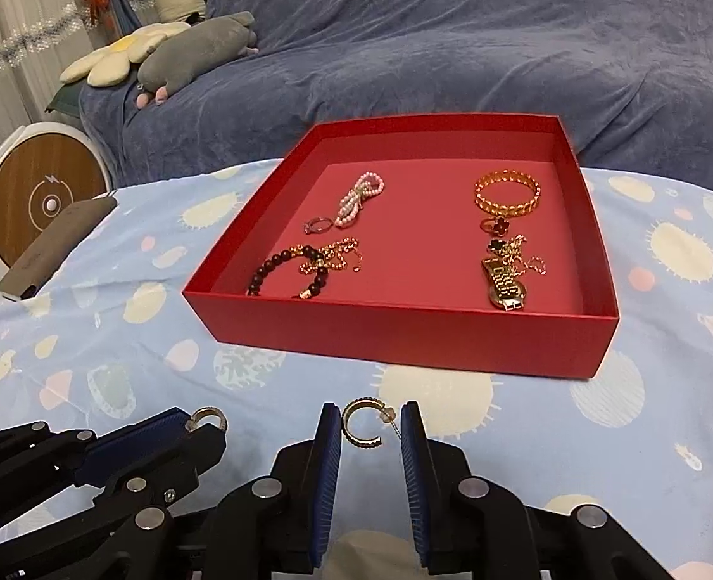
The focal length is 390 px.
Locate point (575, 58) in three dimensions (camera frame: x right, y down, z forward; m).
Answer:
(0.439, -0.483, 0.601)

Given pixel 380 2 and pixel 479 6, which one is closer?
pixel 479 6

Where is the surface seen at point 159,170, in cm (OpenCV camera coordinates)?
(-59.1, -36.2, 102.6)

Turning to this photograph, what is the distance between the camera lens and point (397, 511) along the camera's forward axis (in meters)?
0.156

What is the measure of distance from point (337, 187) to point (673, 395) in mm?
321

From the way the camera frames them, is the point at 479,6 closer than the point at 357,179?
No

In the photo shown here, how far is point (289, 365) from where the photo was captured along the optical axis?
8.99 inches

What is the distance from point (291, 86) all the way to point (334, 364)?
30.93 inches

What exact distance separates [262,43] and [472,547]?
4.884 feet

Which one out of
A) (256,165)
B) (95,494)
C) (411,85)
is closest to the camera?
(95,494)

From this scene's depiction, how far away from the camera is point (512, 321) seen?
6.31 inches

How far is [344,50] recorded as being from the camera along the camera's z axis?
0.886 meters

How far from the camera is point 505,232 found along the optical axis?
0.268 metres

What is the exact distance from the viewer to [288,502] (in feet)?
0.242

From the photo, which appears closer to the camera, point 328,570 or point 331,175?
point 328,570

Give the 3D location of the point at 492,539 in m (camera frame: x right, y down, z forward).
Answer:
(0.025, 0.046, 0.058)

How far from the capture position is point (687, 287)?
0.645 ft

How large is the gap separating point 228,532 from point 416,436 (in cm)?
5.5

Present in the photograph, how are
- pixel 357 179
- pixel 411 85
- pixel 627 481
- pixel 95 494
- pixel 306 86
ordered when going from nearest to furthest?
pixel 627 481
pixel 95 494
pixel 357 179
pixel 411 85
pixel 306 86

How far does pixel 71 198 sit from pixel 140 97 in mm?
386

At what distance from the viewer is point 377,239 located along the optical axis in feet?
0.971

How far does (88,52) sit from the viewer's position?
1.107 meters

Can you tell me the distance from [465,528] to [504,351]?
12.3 centimetres
